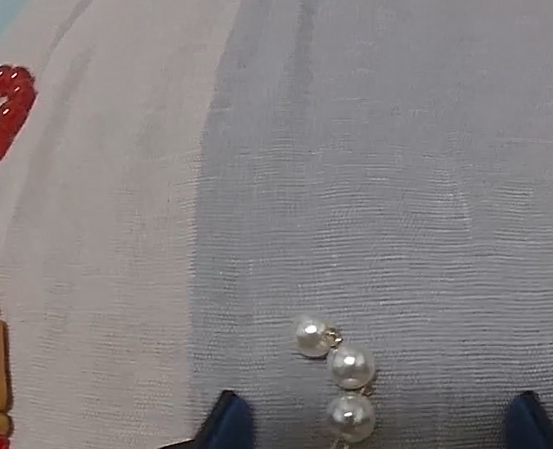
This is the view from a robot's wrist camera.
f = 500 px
- the depth at the point at column 186, row 147, in meters? Number only.
= 0.164
- Depth of the point at column 311, row 295 from the viewer, in meters? Number only.
= 0.129
- Which is at a greater distance from the camera, the point at column 161, row 132 or the point at column 506, row 274?
= point at column 161, row 132
- Where along the depth axis is the point at column 487, row 348, counting from the camera, in meters? Number only.
= 0.113
- Which is farther away in this picture, the point at column 182, row 51 or the point at column 94, row 361?
= point at column 182, row 51
- Measure the point at column 94, row 361 to the point at column 506, row 274, straight line. In meters, please. Number only.
= 0.115
- Calculate the distance from the point at column 186, row 147 to the point at column 182, row 51. In meters, please. Number only.
= 0.055
